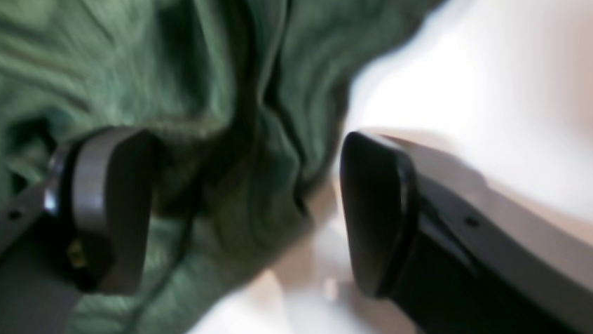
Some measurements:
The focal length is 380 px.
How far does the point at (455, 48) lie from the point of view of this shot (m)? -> Around 0.106 m.
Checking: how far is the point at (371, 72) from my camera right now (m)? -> Around 0.105 m.
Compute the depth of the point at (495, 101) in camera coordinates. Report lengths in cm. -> Around 10.4 cm.
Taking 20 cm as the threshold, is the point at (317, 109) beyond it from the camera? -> Nope.
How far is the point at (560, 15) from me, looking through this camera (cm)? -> Around 9.8 cm.
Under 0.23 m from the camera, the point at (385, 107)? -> Yep.
